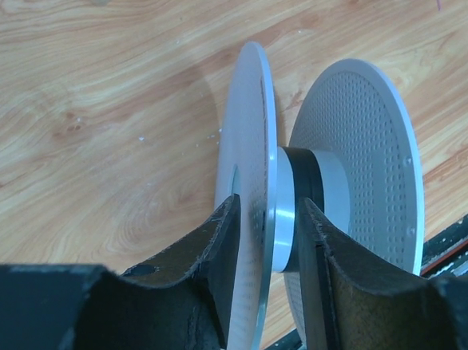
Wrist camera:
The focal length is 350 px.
### Looking at the image, is the white perforated plastic spool near 353,123 situated on the gripper's left or right?
right

### How far is it, along the gripper's heading, from the fingertips to the white perforated plastic spool near 353,123? [inches]
2.1

